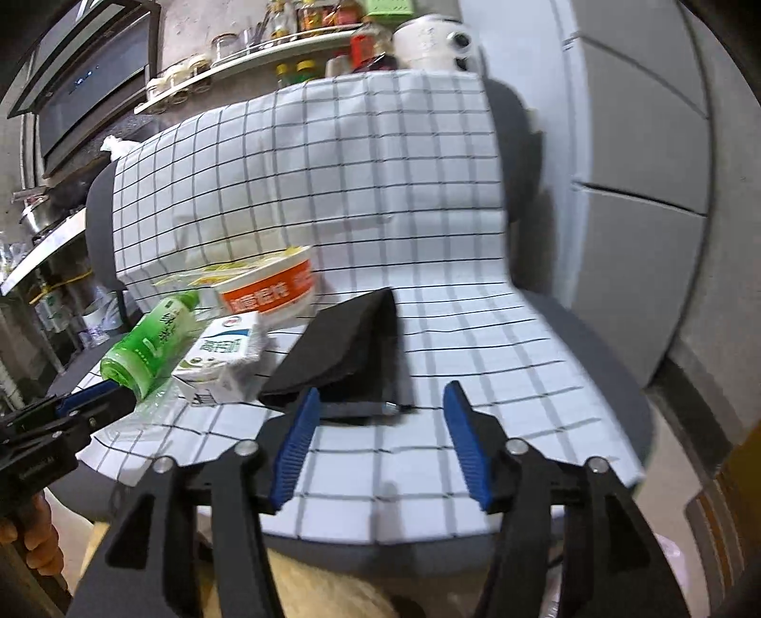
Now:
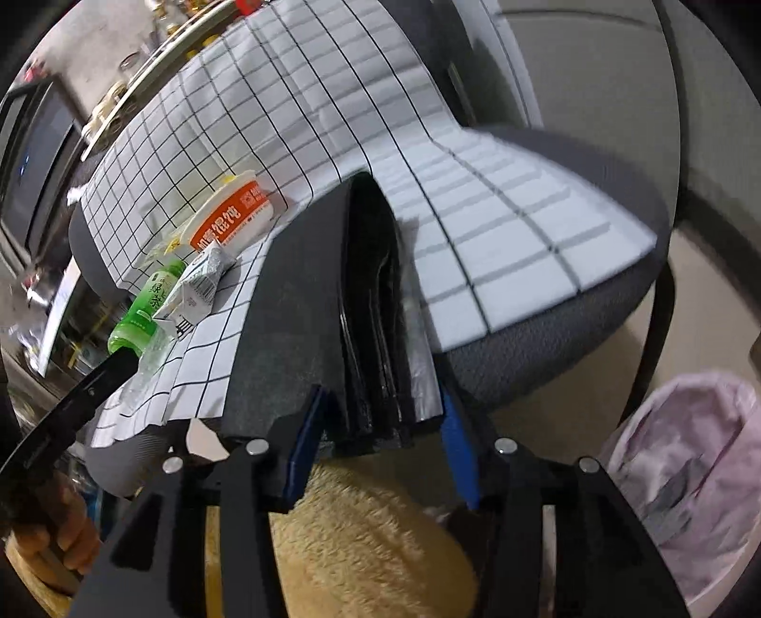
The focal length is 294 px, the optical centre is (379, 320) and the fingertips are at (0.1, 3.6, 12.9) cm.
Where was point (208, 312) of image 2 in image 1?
[239, 400]
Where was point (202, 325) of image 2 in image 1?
[229, 410]
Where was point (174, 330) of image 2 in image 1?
[192, 395]
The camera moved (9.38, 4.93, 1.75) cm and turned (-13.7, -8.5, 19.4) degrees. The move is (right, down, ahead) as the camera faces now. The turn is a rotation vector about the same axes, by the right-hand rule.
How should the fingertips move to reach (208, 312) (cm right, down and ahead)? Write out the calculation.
In image 1: (239, 400)
Lens distortion: too large to triangulate
Depth by eye ≈ 24.1 cm
Right of the camera ≈ -16.0 cm
Down from the camera ≈ -0.8 cm
Offset = (right, down, depth) − fingertips = (-16.0, -0.8, 24.1) − (0.1, 3.6, 12.9) = (-16.1, -4.4, 11.2) cm
Would the fingertips close on that exact spot? no
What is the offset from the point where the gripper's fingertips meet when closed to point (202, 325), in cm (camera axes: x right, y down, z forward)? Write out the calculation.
In image 1: (229, 410)
Lens distortion: too large to triangulate
Depth by eye ≈ 24.0 cm
Right of the camera ≈ -16.7 cm
Down from the camera ≈ 0.5 cm
Offset = (right, down, depth) − fingertips = (-16.7, 0.5, 24.0) − (0.1, 3.6, 12.9) = (-16.8, -3.1, 11.1) cm
Would the fingertips close on that exact spot? no
